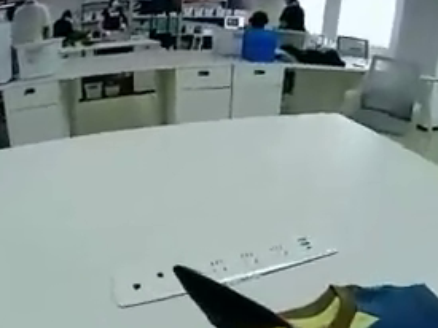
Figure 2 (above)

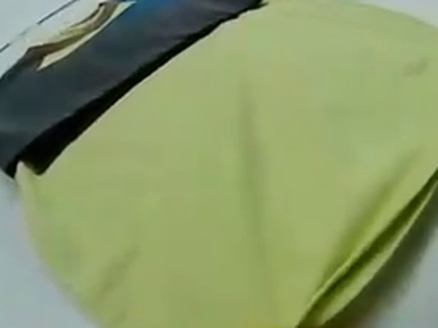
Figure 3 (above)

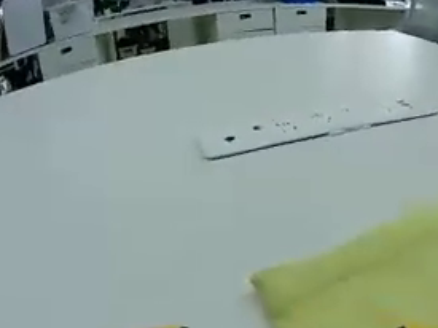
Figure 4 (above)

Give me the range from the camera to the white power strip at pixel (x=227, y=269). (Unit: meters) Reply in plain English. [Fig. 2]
From the lens, the white power strip at pixel (x=227, y=269) is about 0.39 m away.

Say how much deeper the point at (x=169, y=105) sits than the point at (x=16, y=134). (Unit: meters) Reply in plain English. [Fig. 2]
The additional distance from the camera to the point at (x=169, y=105), beyond the point at (x=16, y=134), is 0.58 m.

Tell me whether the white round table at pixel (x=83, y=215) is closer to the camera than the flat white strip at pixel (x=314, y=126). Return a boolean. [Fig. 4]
true

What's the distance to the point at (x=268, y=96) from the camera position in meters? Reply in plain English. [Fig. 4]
Seen from the camera, the point at (x=268, y=96) lies at a depth of 0.44 m.

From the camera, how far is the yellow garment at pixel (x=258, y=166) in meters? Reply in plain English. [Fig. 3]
The yellow garment at pixel (x=258, y=166) appears at a camera distance of 0.17 m.

